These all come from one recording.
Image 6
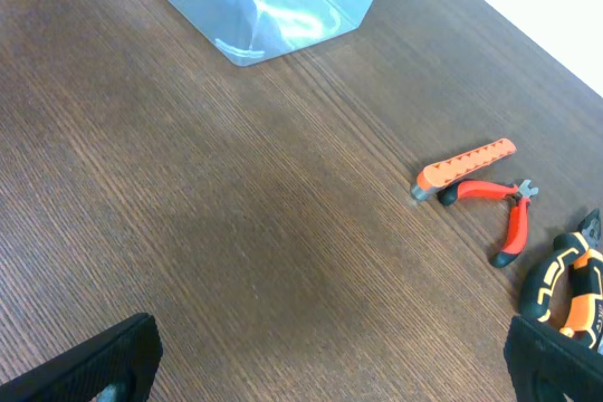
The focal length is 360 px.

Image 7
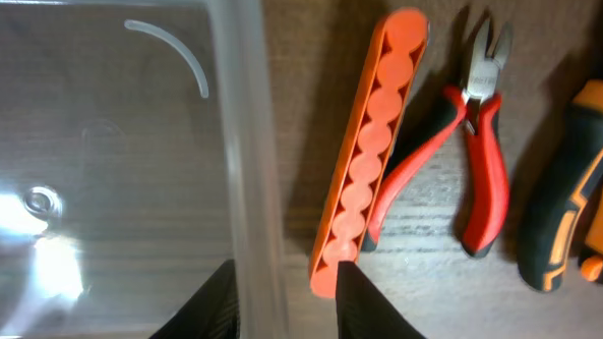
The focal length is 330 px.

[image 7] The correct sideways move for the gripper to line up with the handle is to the right.
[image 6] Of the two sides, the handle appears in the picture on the right.
